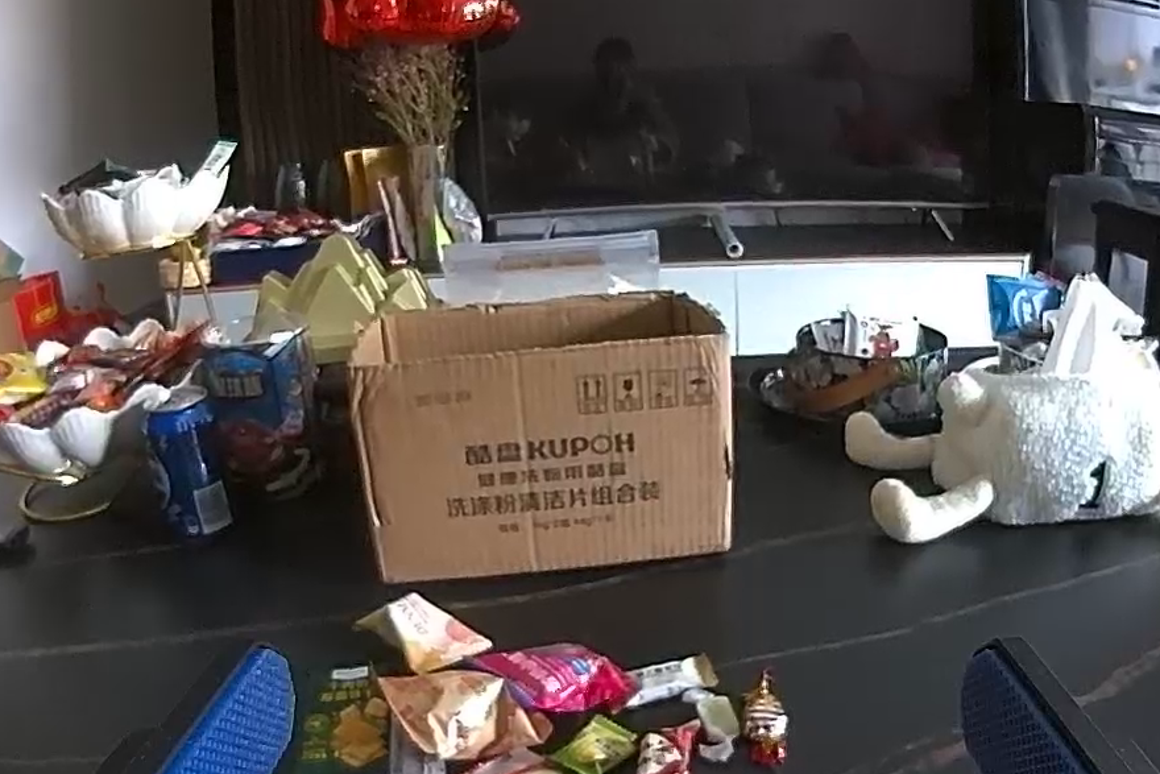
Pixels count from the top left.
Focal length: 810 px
<question>quick one: x, y, z of the white plush toy from the camera in m? axes x right, y down, z forward.</question>
<answer>(0.350, 0.030, 0.517)</answer>
